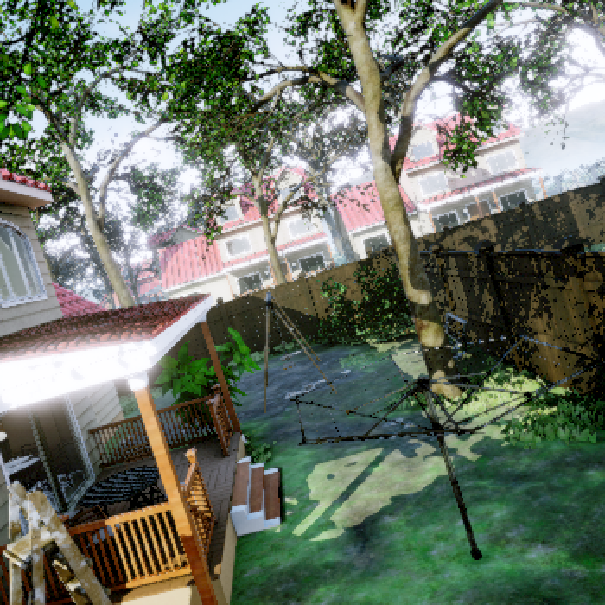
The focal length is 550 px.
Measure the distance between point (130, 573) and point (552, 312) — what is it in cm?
738

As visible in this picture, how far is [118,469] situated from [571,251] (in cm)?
867

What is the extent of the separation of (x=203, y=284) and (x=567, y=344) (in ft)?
119

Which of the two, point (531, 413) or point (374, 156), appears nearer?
point (531, 413)

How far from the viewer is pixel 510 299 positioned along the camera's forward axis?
11.0m

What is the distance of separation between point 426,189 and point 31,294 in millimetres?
36239

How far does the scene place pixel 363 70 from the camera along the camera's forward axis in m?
10.3

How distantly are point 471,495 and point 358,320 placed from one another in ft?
38.4

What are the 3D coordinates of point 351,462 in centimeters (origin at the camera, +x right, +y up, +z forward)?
(71, -256, 924)

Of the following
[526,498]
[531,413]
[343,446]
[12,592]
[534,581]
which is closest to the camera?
[12,592]

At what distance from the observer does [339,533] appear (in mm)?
7196

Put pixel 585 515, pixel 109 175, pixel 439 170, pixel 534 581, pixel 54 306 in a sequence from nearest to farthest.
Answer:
pixel 534 581
pixel 585 515
pixel 54 306
pixel 109 175
pixel 439 170

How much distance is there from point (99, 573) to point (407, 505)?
157 inches

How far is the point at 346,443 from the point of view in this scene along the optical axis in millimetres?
10104

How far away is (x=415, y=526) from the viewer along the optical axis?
6.97 metres

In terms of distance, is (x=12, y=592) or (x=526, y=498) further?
(x=526, y=498)

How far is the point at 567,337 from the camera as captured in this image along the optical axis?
9.40 m

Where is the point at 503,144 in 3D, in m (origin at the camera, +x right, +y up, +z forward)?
(14.10, 11.56, 43.17)

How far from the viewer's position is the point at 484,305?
12.4 metres

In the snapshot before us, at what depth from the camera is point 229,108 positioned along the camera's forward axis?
1681cm

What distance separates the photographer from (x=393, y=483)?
26.9 feet

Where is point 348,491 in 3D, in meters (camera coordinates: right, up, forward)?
(0.58, -2.71, 8.26)

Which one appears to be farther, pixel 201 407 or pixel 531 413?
pixel 201 407
